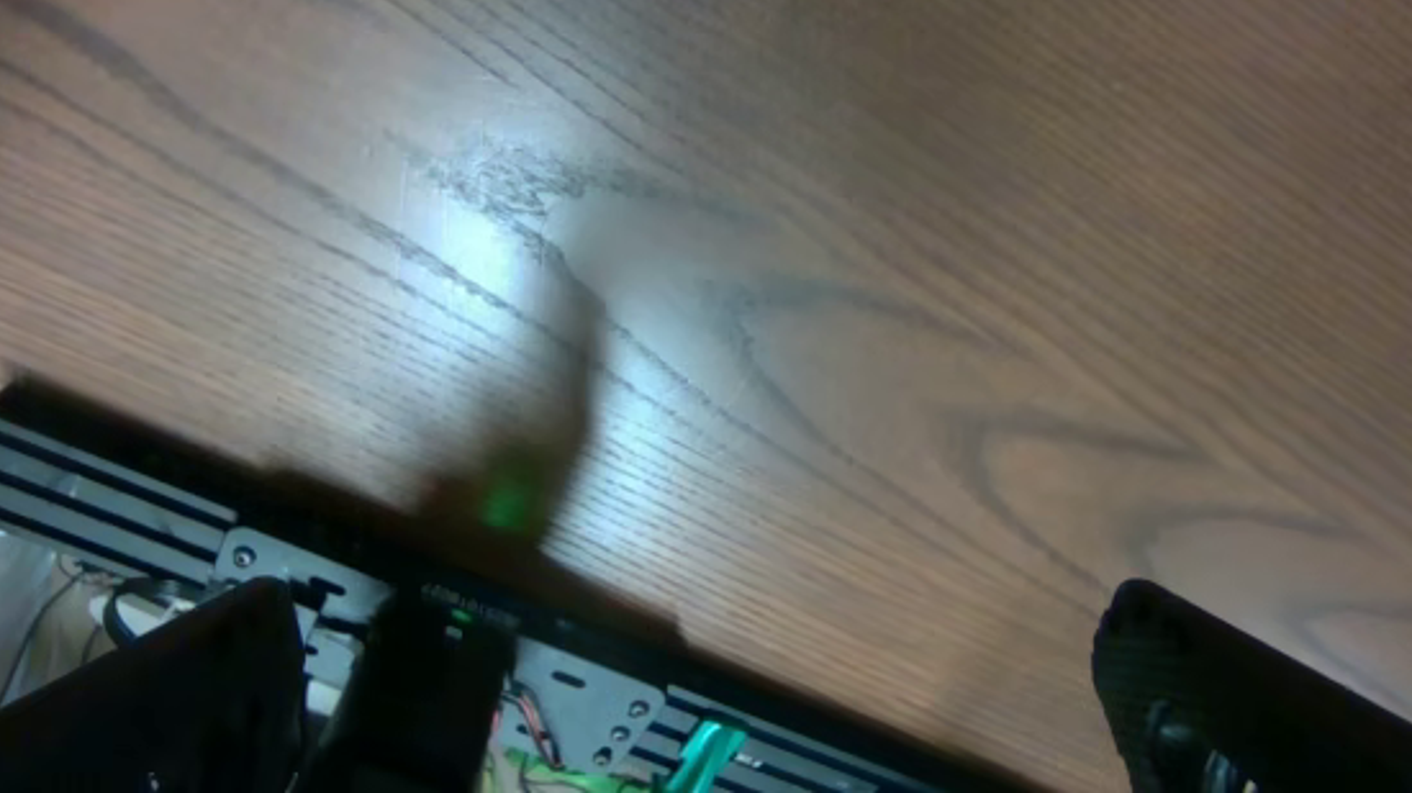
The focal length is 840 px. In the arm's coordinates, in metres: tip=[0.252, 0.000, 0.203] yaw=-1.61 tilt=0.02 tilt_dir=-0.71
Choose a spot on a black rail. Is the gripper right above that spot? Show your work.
Black rail: at (124, 486)
Going straight down, the gripper lands at: (686, 161)
Gap right in the picture ≈ -0.227 m
Gap up in the picture ≈ -0.132 m
Picture right, in the arm's axes = (cos(yaw), sin(yaw)) = (cos(-1.61), sin(-1.61)) = (-0.039, -0.999)
Picture up, in the arm's axes = (-sin(yaw), cos(yaw)) = (0.999, -0.039)
Move = gap right * picture right + gap up * picture up = -0.227 * (-0.039, -0.999) + (-0.132) * (0.999, -0.039) = (-0.123, 0.232) m
Target = tip + move = (0.252, 0.000) + (-0.123, 0.232) = (0.129, 0.232) m
Length of the move = sqrt((-0.123)^2 + 0.232^2) = 0.263 m
Lined up (within 0.02 m)? 0.263 >= 0.02, so no
